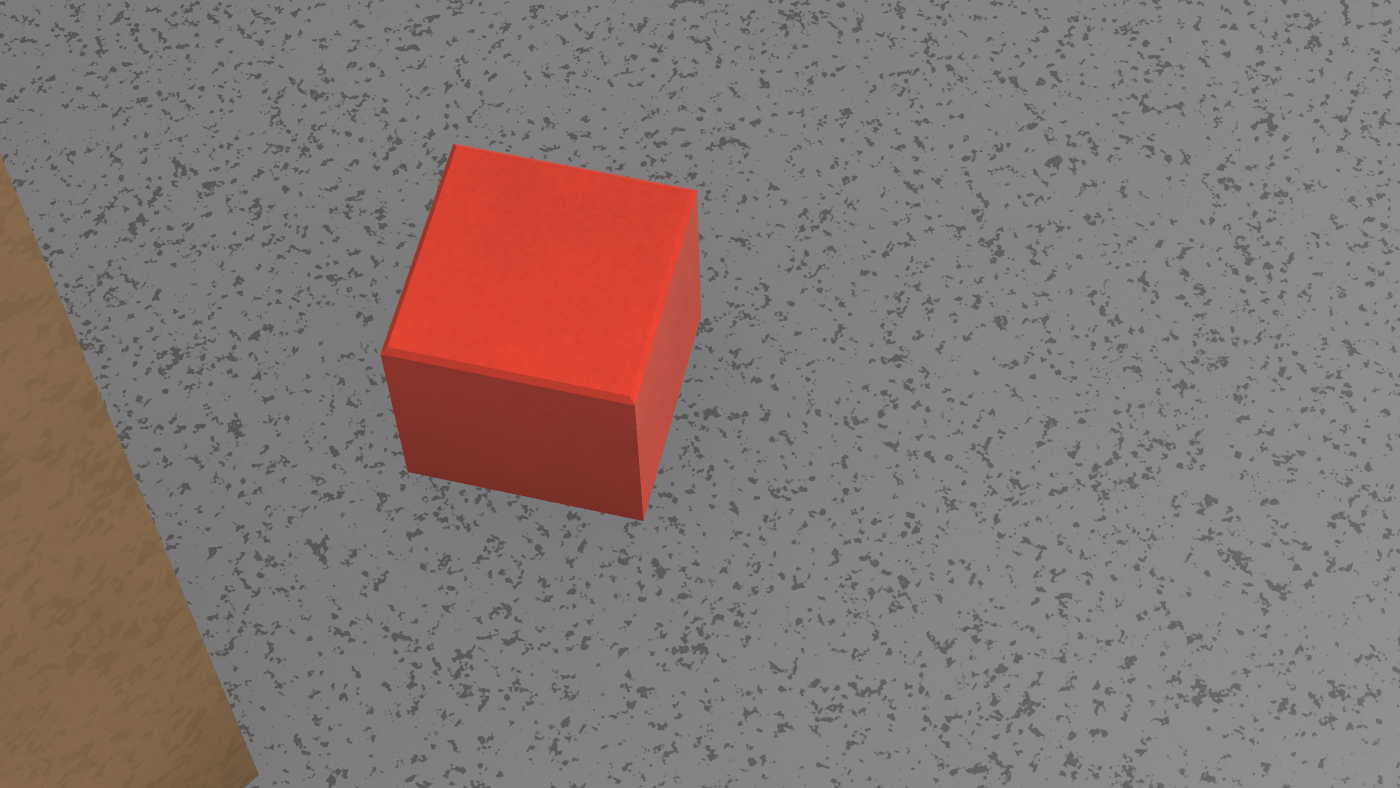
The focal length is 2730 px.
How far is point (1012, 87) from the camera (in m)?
0.400
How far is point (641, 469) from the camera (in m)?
0.354
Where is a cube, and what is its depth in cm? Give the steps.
Position in the image: (545, 330)
Endpoints: (507, 492), (575, 167)
Span in pixels = √((575 − 507)² + (492 − 167)²) = 332 px
Real span ≈ 4.5 cm
Distance from the camera = focal length × real span / span in pixels = 2730 × 4.5 / 332 = 37.0 cm
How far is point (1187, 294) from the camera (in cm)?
38.2
